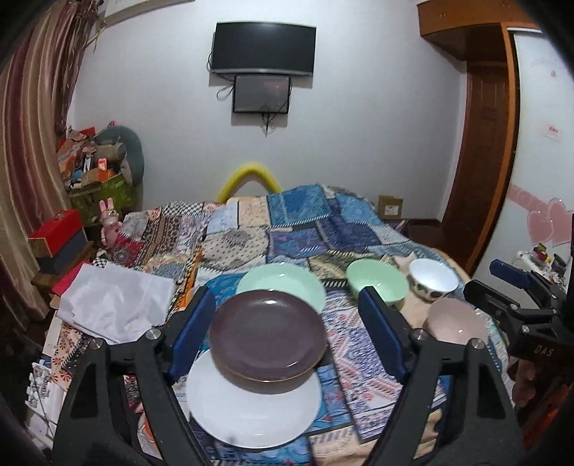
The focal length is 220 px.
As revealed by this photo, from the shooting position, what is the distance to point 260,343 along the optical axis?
320 millimetres

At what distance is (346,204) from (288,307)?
631mm

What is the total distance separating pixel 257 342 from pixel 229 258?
0.388 meters

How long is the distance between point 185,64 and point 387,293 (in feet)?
5.805

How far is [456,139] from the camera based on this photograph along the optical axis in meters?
1.689

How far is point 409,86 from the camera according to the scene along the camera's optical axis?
140.2 cm

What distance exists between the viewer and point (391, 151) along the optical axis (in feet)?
5.531

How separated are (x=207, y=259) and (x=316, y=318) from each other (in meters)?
0.419

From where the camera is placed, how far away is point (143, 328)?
47.0 cm

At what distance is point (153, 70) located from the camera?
1.067 metres

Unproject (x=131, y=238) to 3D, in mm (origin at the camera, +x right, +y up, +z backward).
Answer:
(-684, -30, -786)

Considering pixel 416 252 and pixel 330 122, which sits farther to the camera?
pixel 330 122

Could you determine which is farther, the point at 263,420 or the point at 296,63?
the point at 296,63

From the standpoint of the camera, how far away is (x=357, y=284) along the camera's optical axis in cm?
46.5

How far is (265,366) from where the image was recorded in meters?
0.280

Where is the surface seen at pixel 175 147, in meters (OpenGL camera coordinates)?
(-0.828, 0.624, -1.397)

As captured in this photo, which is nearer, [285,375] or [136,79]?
[285,375]
